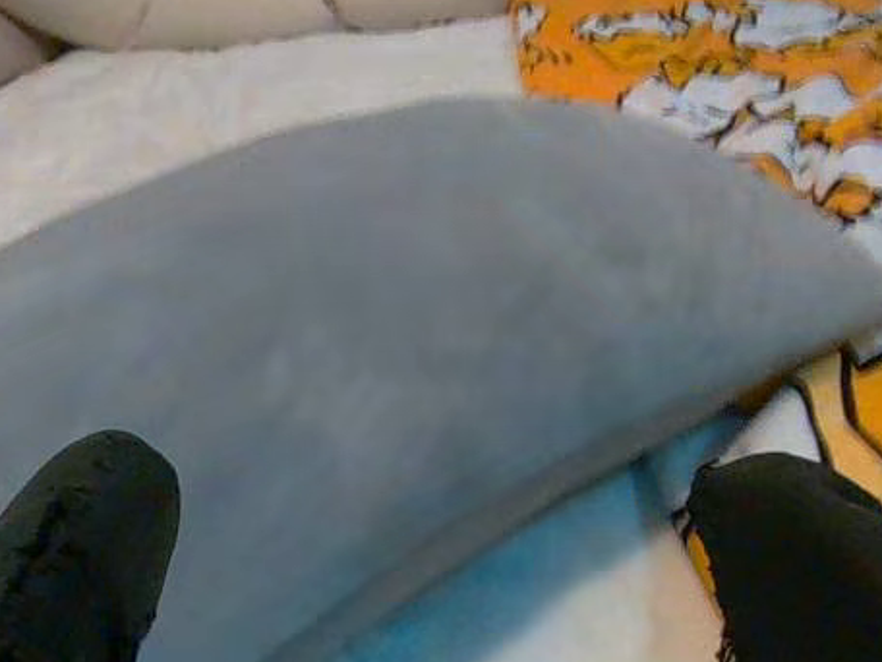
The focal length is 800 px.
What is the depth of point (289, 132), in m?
0.304
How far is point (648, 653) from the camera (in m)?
0.287
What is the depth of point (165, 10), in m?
1.102
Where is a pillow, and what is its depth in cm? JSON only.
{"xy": [339, 320], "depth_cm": 22.9}
